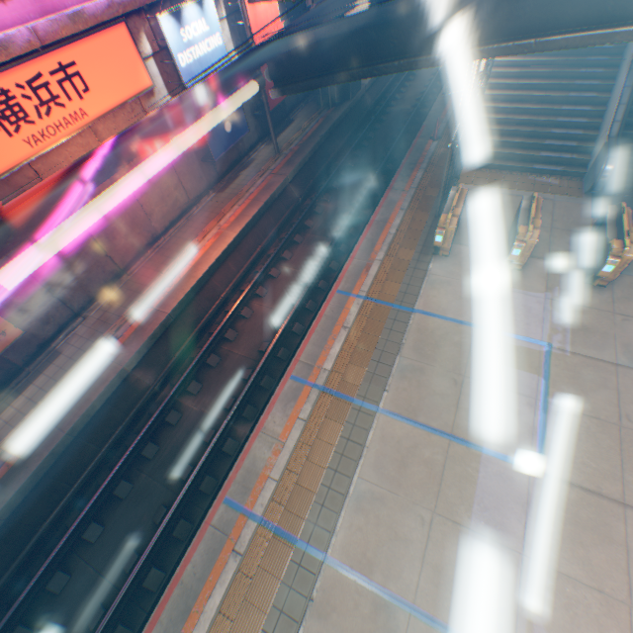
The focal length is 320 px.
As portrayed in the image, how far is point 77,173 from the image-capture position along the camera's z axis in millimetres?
1429

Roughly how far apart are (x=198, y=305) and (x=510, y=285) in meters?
9.76

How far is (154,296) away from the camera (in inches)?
414

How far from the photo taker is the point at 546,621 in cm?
494

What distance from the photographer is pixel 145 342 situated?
9.46 meters

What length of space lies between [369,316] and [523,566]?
19.3 ft

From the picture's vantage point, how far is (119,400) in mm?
9094

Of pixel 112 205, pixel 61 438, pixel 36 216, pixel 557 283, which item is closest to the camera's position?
pixel 36 216

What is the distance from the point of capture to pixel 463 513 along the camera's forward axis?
19.3ft

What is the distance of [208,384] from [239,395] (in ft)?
3.73

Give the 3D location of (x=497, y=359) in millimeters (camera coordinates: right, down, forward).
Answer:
(4355, 1032, 7594)

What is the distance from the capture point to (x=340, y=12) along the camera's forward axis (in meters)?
15.1

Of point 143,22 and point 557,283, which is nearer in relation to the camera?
point 557,283

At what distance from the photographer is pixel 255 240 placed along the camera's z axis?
12852mm

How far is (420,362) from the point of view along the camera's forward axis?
782 cm

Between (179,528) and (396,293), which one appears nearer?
(179,528)

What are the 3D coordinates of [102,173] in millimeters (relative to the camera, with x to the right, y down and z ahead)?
(-1076, -718, 1590)

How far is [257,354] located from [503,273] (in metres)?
7.74

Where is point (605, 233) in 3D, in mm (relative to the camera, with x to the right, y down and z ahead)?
(7312, -2088, 8000)

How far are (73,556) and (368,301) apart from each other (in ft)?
31.5

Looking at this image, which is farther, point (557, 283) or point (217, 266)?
point (217, 266)

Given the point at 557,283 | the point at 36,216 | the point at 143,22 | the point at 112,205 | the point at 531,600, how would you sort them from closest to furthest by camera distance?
the point at 36,216 → the point at 112,205 → the point at 531,600 → the point at 557,283 → the point at 143,22

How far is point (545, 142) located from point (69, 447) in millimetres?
17848
